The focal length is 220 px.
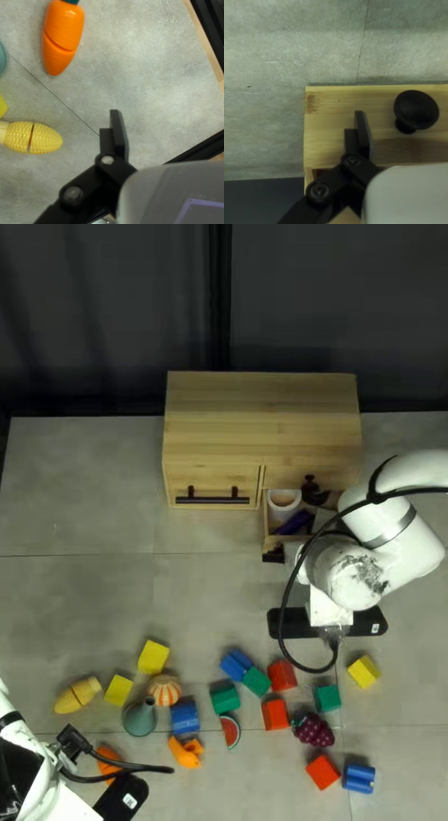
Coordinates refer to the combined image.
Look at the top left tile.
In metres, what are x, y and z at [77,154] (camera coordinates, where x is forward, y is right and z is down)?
(0.314, -0.048, 0.060)

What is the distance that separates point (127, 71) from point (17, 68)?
0.119 m

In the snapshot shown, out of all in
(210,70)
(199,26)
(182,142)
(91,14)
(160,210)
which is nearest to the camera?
(160,210)

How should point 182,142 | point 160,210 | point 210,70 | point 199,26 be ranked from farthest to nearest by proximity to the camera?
point 182,142, point 210,70, point 199,26, point 160,210

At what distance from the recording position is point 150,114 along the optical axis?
29.4 centimetres

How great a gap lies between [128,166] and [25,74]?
0.178m

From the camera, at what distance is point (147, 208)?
6.9cm

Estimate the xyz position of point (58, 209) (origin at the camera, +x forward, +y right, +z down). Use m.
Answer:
(0.091, -0.022, 0.040)

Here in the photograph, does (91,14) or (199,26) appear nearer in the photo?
(91,14)

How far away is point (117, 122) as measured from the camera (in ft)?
0.424

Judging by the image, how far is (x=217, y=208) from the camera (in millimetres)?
67

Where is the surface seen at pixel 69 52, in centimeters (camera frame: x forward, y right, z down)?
(20.2, -3.9, -5.4)

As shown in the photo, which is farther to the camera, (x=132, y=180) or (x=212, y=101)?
(x=212, y=101)

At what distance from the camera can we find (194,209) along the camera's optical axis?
67 mm

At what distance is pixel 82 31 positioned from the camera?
0.221 meters

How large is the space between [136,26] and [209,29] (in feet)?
0.268

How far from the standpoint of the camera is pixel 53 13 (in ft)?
0.601

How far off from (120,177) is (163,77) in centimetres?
19.2

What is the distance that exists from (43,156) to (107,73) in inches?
5.84

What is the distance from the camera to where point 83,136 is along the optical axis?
29.7 cm

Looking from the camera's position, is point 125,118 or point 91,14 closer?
point 91,14

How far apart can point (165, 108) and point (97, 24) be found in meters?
0.137

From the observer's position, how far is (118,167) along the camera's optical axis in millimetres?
101
